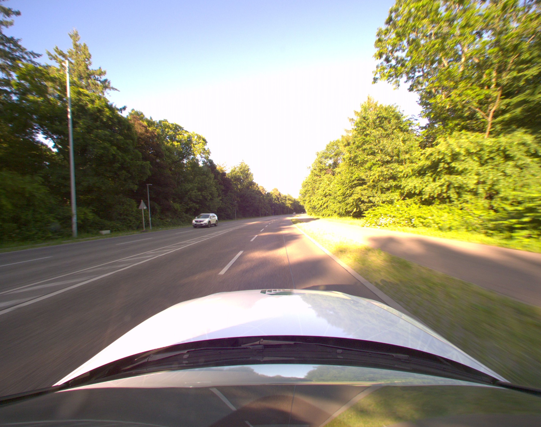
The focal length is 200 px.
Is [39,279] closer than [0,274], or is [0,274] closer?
[39,279]

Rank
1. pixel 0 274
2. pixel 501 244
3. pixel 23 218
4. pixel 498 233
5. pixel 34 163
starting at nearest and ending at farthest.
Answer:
pixel 0 274 < pixel 501 244 < pixel 498 233 < pixel 23 218 < pixel 34 163

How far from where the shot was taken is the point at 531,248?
631 centimetres

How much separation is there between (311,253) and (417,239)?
18.1 feet

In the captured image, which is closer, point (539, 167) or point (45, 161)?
point (539, 167)

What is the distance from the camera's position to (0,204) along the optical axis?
11.8 metres

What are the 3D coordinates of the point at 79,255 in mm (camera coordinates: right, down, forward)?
(-7664, 1676, 7953)

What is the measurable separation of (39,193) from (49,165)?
354 inches

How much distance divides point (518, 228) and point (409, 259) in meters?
5.17

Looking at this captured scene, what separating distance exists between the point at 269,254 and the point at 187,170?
3723cm

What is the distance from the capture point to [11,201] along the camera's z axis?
12.4m

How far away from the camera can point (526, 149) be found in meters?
11.7

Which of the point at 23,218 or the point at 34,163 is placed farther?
the point at 34,163

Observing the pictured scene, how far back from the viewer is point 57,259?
7273mm

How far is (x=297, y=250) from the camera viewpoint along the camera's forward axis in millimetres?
8152

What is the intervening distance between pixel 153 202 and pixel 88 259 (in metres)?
23.2

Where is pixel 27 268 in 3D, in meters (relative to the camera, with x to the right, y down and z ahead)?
(-7.53, 1.68, 6.17)

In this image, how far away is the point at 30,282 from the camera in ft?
15.5

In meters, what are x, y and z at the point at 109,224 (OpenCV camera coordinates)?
(-16.15, 1.22, 19.77)

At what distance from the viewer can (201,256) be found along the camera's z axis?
7.35 meters

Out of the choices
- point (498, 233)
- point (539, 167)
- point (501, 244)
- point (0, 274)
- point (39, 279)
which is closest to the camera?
point (39, 279)

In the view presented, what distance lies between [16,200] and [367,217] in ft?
81.5

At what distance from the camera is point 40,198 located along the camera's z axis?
14169mm
